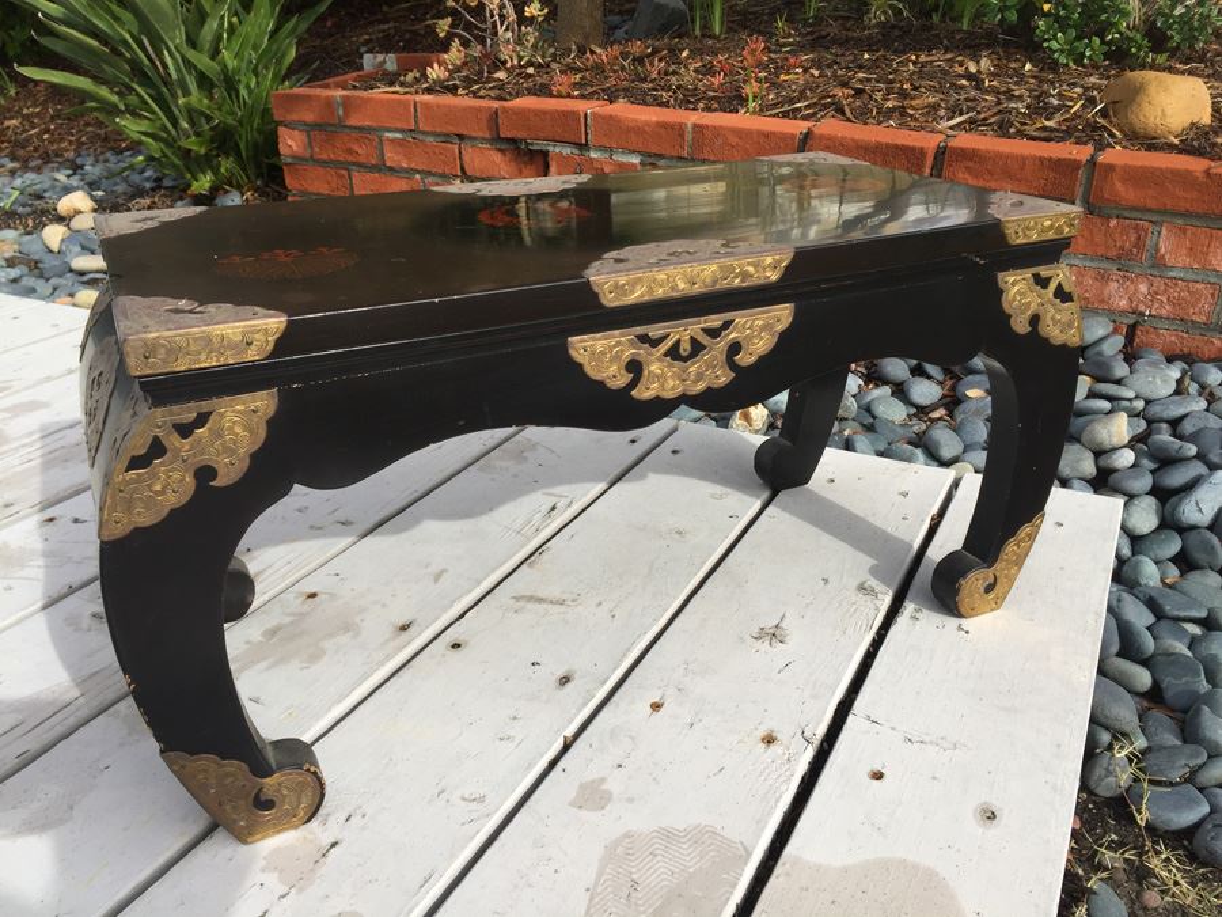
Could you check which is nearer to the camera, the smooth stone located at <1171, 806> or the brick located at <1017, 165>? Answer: the smooth stone
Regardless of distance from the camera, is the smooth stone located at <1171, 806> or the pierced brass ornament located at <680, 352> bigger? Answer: the pierced brass ornament
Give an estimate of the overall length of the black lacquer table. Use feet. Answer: 2.6 ft
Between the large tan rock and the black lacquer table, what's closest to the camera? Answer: the black lacquer table
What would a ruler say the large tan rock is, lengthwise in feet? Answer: 0.5 ft
